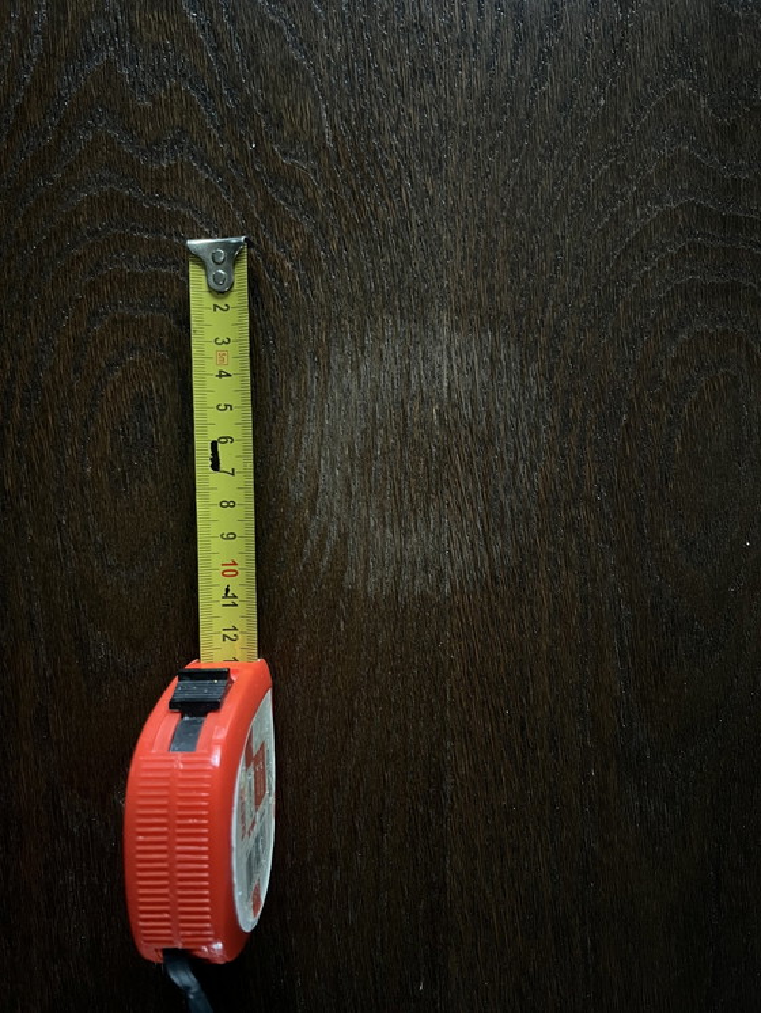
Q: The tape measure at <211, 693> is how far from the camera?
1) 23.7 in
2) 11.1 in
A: 2
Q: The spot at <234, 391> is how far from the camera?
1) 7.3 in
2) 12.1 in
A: 2
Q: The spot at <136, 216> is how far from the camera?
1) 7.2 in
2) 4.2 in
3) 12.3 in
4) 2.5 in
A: 3
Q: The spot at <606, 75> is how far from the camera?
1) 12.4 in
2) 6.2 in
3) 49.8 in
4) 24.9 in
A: 1
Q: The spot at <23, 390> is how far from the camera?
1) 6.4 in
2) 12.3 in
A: 2
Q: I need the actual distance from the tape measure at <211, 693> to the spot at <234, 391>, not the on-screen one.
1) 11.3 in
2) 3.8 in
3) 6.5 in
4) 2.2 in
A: 2
